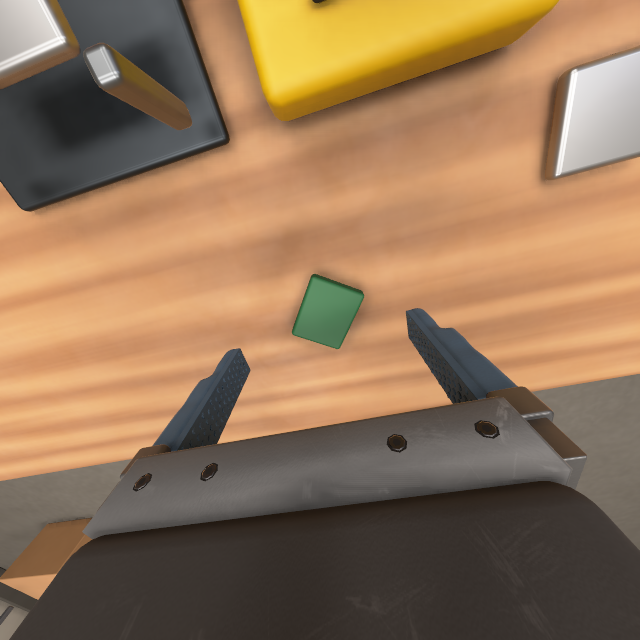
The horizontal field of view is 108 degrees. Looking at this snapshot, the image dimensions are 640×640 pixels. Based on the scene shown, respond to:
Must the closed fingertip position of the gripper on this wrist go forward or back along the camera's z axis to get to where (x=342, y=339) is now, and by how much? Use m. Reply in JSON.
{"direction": "forward", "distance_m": 0.042}

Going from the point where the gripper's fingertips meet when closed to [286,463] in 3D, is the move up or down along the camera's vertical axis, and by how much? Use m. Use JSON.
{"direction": "down", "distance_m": 0.022}

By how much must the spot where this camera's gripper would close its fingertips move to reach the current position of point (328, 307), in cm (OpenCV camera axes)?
(0.5, -2.5, 2.9)

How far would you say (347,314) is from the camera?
185 mm

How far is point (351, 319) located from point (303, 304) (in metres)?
0.041

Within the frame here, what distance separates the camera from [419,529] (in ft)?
0.132

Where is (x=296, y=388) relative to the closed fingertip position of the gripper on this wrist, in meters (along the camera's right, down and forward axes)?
(-0.026, 0.056, 0.083)

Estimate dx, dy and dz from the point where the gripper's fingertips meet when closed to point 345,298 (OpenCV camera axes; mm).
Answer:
(18, -32, 25)

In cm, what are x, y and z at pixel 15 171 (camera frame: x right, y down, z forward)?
(-19.9, -9.7, 15.0)

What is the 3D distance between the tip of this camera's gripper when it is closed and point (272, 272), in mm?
73

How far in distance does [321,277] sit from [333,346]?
0.199 ft

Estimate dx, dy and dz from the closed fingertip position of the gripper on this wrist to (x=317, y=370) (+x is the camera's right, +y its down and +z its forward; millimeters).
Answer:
(-4, 35, 72)

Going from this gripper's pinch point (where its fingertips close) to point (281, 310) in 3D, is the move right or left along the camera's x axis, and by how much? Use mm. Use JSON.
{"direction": "left", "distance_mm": 35}

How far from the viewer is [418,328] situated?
0.405 ft

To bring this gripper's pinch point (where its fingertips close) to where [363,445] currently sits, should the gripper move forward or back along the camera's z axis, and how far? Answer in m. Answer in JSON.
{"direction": "back", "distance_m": 0.096}

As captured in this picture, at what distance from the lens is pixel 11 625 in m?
2.410

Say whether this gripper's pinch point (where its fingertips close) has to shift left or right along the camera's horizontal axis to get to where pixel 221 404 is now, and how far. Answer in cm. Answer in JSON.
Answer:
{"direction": "left", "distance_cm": 5.4}

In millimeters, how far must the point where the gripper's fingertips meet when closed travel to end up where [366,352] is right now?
77

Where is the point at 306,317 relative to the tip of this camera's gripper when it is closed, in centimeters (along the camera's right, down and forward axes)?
(-1.3, -1.7, 3.3)

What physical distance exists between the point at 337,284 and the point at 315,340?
0.052m
